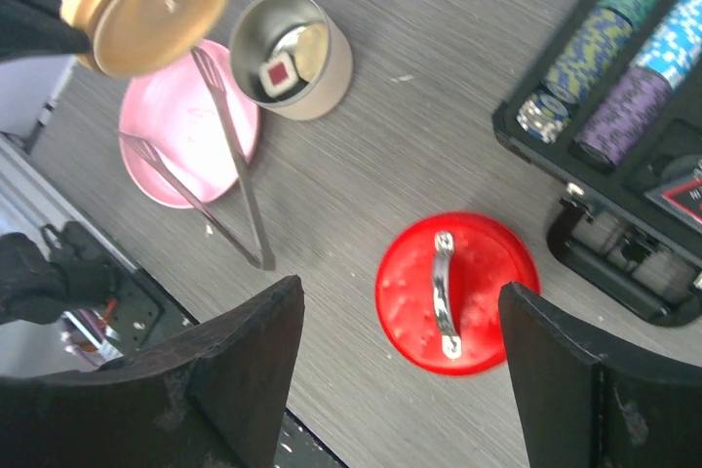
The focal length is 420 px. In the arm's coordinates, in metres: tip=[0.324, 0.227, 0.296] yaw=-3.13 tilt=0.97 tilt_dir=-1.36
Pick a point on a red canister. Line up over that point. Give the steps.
Red canister: at (456, 292)
Where the gripper would land: (452, 281)
Gap right in the image: about 0.002 m
Gap up in the image: about -0.007 m
Image right, in the arm's axes = (cos(yaw), sin(yaw)) = (cos(-3.13), sin(-3.13)) = (-1.000, -0.012)
Image up, in the arm's axes = (-sin(yaw), cos(yaw)) = (0.012, -1.000)
Move = gap right * image right + gap up * image up = 0.002 * (-1.000, -0.012) + (-0.007) * (0.012, -1.000) = (-0.002, 0.007) m
Target = tip + move = (0.324, 0.227) + (-0.002, 0.007) = (0.322, 0.234) m
Length of the move = sqrt((-0.002)^2 + 0.007^2) = 0.007 m
Lined up to begin with (within 0.02 m)? 0.007 < 0.02, so yes
